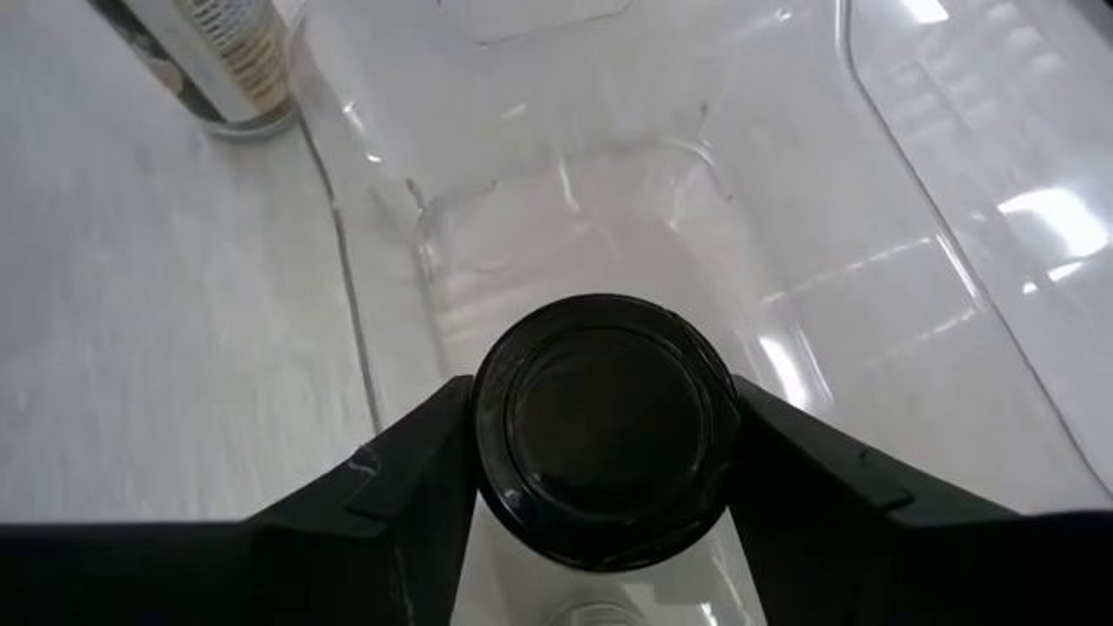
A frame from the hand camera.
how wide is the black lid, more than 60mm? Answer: no
